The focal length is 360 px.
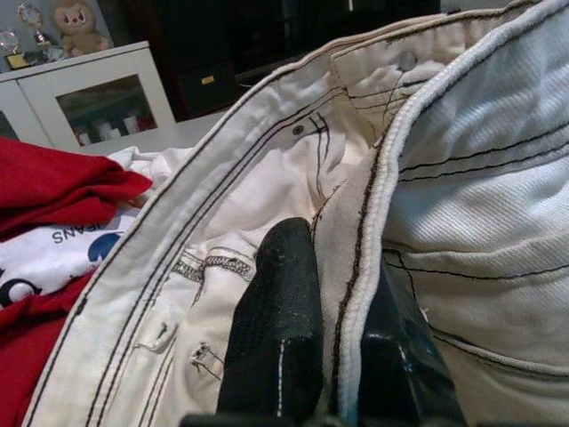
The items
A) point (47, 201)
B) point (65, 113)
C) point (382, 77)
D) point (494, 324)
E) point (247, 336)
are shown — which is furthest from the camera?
point (65, 113)

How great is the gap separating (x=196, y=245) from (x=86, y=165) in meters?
0.119

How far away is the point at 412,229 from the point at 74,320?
0.585ft

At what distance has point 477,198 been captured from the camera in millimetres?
79

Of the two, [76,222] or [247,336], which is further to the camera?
[76,222]

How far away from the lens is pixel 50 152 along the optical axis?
26.1cm

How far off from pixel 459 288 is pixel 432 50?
0.118 meters

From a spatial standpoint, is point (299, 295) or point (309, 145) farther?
point (309, 145)

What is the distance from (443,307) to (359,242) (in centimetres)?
4.4

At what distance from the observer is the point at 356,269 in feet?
0.198

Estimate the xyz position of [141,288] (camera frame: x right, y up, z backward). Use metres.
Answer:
(-0.079, -0.037, -0.198)

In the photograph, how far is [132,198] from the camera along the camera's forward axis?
0.268m

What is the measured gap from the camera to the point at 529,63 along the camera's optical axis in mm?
68

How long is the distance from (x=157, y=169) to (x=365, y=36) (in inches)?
9.21

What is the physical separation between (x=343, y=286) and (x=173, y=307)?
0.518 ft

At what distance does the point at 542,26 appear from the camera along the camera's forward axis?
0.216 feet

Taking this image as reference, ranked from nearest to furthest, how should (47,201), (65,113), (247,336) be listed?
(247,336) → (47,201) → (65,113)

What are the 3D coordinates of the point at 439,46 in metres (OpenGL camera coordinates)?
(0.067, 0.076, -0.155)

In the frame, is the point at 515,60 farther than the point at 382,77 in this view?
No

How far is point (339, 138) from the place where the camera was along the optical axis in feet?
0.672

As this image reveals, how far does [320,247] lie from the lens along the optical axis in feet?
0.240

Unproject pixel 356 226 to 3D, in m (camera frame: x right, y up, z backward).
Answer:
(0.012, -0.001, -0.063)

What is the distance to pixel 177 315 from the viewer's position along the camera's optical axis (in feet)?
0.645
